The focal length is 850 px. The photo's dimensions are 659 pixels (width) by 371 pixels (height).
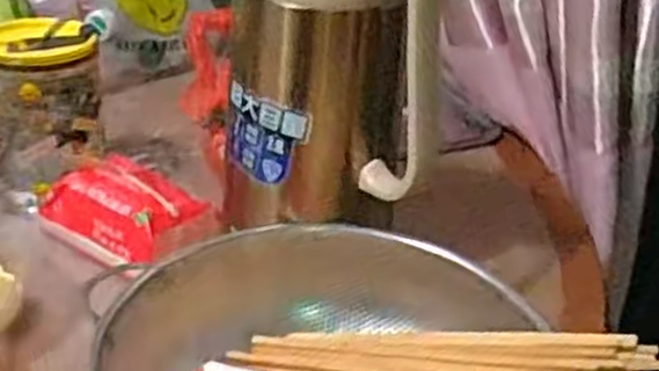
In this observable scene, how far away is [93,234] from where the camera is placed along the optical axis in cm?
67.5

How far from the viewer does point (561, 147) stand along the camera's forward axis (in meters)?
0.874

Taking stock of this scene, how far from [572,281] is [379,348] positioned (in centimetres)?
25.9

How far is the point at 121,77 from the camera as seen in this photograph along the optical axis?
0.971 metres

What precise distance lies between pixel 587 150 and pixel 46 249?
0.478m

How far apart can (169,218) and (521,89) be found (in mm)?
415

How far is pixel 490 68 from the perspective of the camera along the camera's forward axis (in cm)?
91.2

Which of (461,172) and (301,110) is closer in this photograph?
(301,110)

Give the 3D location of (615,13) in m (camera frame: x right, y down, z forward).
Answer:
(0.246, -0.148, 0.730)

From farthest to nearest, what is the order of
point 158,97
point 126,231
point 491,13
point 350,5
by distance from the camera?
point 158,97 > point 491,13 > point 126,231 > point 350,5

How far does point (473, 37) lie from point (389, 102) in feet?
1.123

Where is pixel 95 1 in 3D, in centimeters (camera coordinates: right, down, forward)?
(-25.4, -19.9, 92.1)

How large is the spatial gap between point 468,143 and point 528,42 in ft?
0.516

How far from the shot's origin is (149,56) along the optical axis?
0.992 metres

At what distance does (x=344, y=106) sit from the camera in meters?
0.601

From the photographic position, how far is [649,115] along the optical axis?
0.796 m

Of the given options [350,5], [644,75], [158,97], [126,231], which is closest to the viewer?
[350,5]

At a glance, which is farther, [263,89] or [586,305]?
[586,305]

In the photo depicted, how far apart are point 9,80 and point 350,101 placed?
0.946ft

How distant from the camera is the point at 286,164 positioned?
591 millimetres

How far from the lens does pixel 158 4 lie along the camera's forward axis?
0.988 m

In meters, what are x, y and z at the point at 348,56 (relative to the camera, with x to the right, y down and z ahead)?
(0.013, -0.089, 0.586)

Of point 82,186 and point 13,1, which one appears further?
point 13,1
